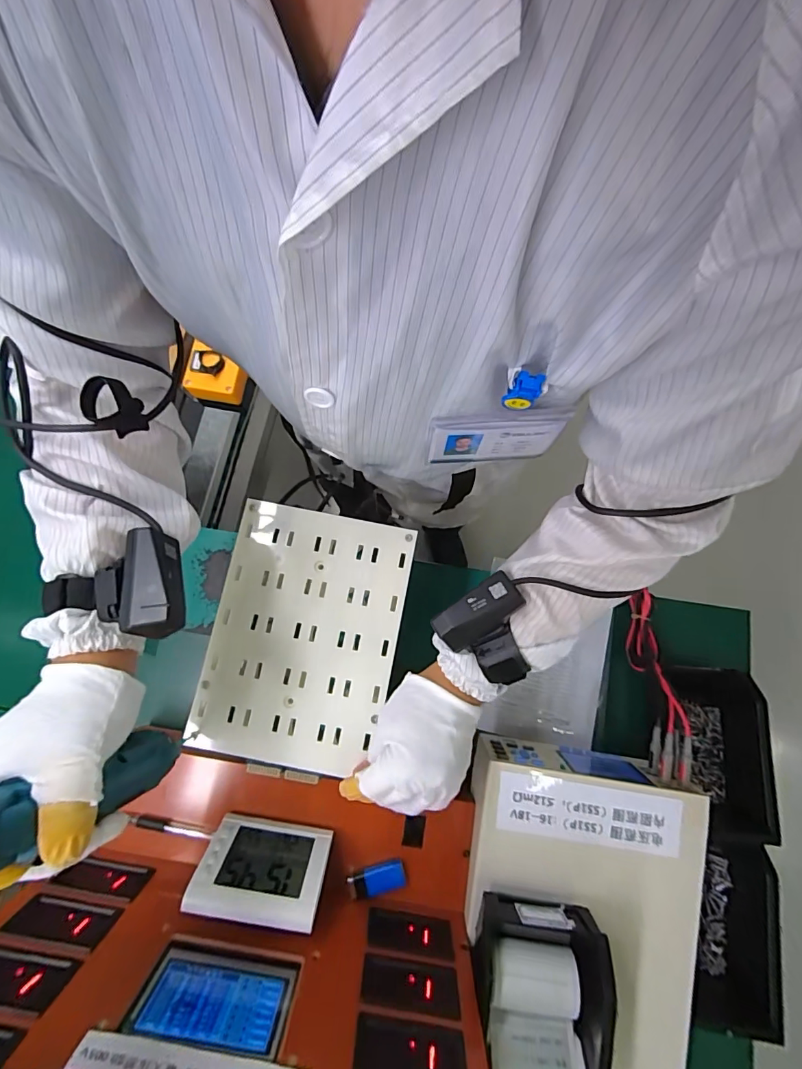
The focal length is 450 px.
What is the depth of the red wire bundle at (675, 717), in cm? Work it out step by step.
Opposite edges: (637, 593), (681, 785)
Real span ≈ 22.6 cm
Apparent span = √((681 - 637)² + (785 - 593)²) = 197 px
Distance = focal length · real span / apparent span = 450 · 22.6 / 197 = 51.6 cm
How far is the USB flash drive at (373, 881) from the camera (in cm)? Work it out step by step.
Opposite edges: (349, 889), (406, 872)
Real span ≈ 5.9 cm
Apparent span = √((406 - 349)² + (889 - 872)²) = 59 px
Distance = focal length · real span / apparent span = 450 · 5.9 / 59 = 45.0 cm
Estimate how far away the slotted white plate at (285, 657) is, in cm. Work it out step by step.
Opposite edges: (325, 512), (276, 765)
Real span ≈ 24.5 cm
Apparent span = √((325 - 276)² + (765 - 512)²) = 258 px
Distance = focal length · real span / apparent span = 450 · 24.5 / 258 = 42.7 cm
